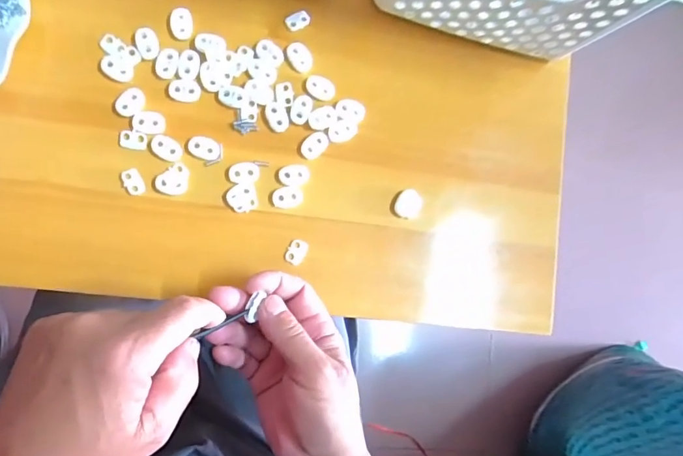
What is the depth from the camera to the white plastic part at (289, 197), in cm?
35.1
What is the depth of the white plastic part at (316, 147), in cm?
35.5
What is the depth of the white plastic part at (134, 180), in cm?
33.4
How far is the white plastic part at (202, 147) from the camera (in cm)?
34.2
